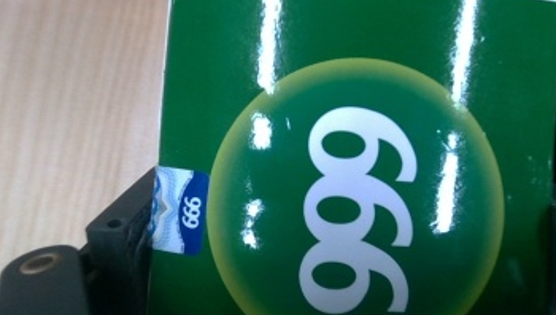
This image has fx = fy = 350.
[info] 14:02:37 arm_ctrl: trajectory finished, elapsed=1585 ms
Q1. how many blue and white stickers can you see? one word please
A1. one

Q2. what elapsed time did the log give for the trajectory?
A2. the log gave an elapsed time of 1585 ms.

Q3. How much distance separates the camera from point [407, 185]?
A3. 0.069 metres

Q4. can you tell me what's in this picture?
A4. a shiny green box with big white digits in a yellow-edged circle and a small blue and white sticker on its edge, next to some dark gripper parts over a light wood-look surface.

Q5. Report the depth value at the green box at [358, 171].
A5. 0.069 metres

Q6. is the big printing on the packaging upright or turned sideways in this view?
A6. turned sideways

